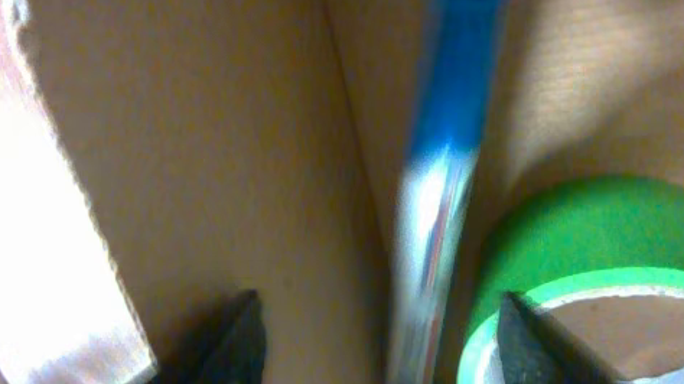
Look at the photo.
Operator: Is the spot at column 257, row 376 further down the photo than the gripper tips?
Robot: Yes.
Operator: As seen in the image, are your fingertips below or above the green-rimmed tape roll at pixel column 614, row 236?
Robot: Below.
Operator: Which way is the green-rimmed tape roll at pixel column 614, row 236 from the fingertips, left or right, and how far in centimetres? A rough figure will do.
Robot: Right: 6 cm.
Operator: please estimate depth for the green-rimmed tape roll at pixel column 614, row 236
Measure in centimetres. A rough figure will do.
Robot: 12 cm.
